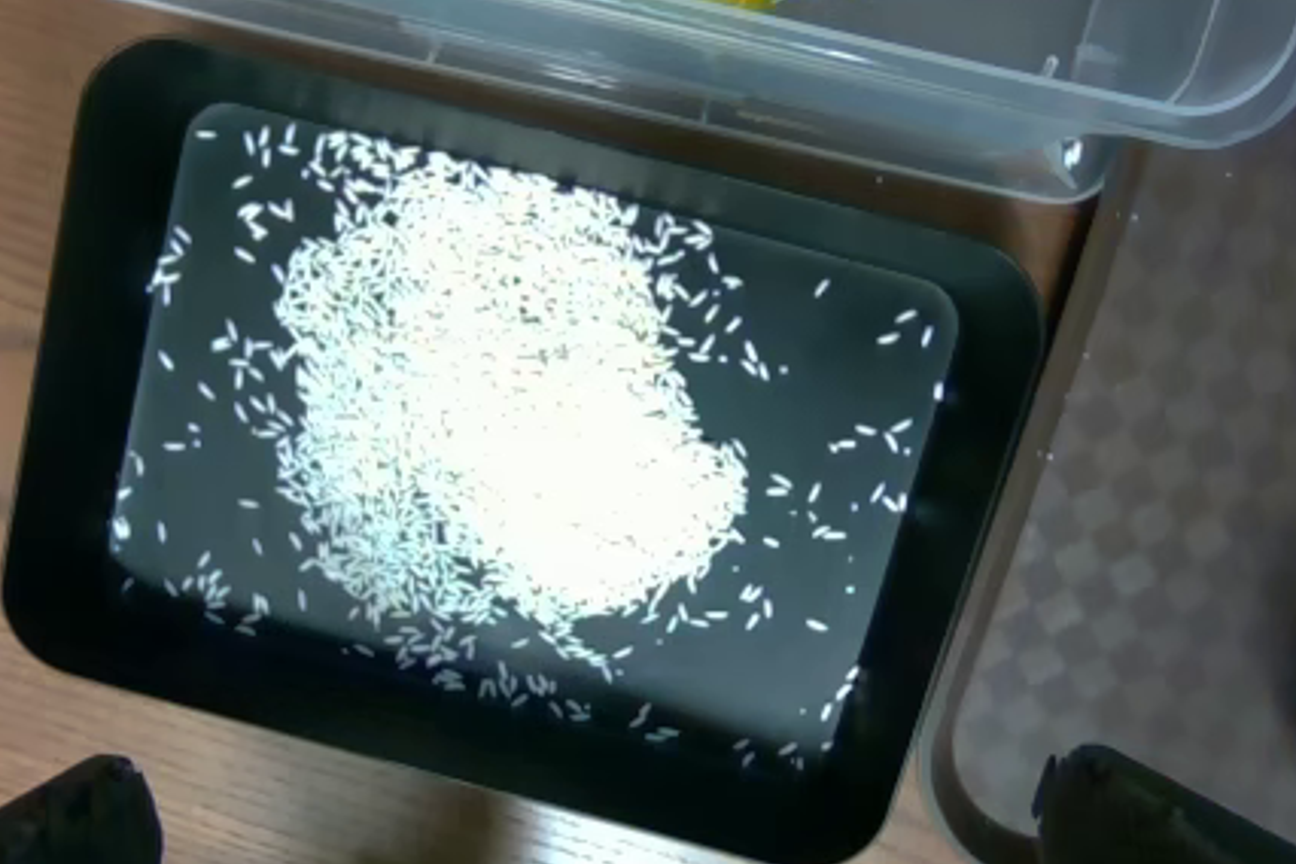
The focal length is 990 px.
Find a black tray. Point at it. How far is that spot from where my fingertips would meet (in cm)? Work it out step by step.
Where the fingertips would meet: at (577, 803), depth ≈ 9.5 cm
Black tray: at (786, 813), depth ≈ 31.3 cm
Forward = object depth − fingertip depth = 31.3 − 9.5 = 21.8 cm
Right of the fingertips ≈ 6.4 cm
Down from the fingertips ≈ 8.0 cm
Total distance = √(forward² + right² + down²) = √(21.8² + 6.4² + 8.0²) = 24.1 cm
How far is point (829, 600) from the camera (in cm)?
31.4
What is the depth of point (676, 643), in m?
0.32
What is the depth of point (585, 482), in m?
0.31
